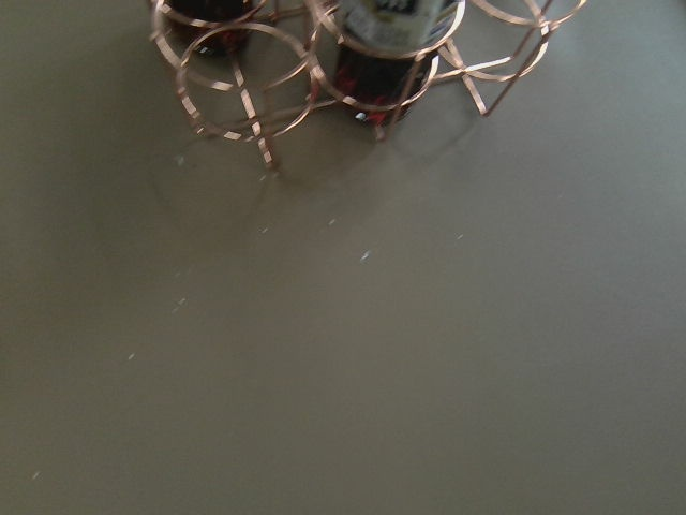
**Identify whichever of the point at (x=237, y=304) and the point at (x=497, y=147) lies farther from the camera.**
The point at (x=497, y=147).

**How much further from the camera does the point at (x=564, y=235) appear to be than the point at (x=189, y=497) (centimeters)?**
About 7.4 cm.

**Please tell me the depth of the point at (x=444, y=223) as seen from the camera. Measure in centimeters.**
About 38.2 cm.

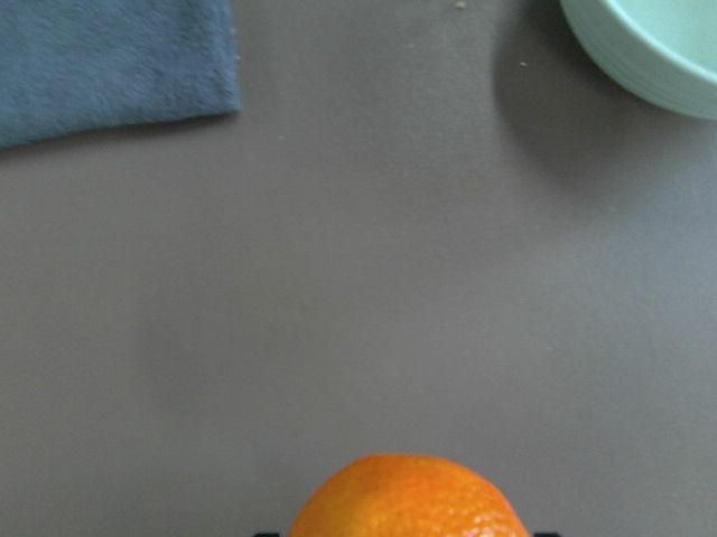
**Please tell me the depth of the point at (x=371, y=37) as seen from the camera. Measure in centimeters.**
About 21.6 cm.

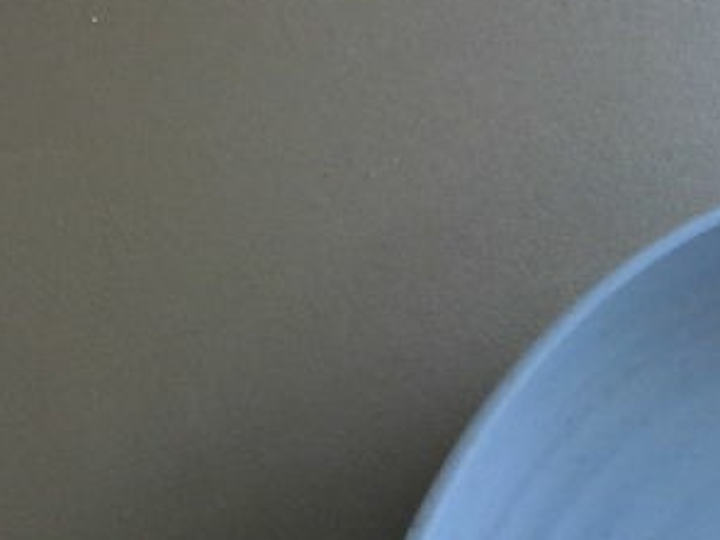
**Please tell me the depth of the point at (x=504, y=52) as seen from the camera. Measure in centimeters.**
About 21.2 cm.

